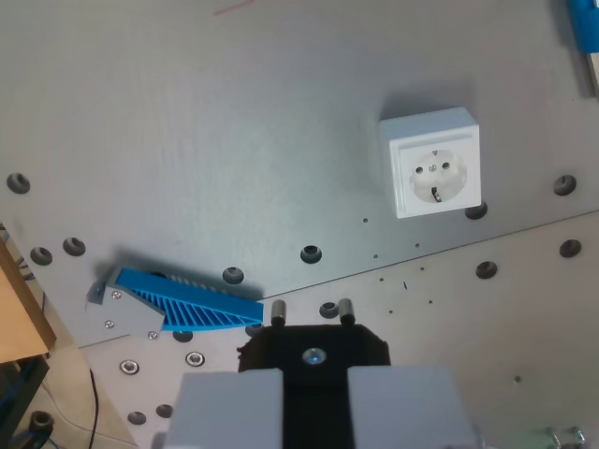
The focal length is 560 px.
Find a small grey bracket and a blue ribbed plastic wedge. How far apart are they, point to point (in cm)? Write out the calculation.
Small grey bracket: pixel (117, 312), depth ≈ 45.0 cm
Blue ribbed plastic wedge: pixel (192, 308), depth ≈ 45.8 cm
Difference in the image plane ≈ 5.8 cm
Depth difference = 45.8 − 45.0 = 0.8 cm
Total distance = √(difference in the image plane² + depth difference²) = √(5.8² + 0.8²) = 5.9 cm
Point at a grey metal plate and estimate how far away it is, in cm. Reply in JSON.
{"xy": [190, 137], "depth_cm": 42.9}
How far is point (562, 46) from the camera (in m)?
0.407
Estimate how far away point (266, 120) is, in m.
0.424
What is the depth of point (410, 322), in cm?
51.0
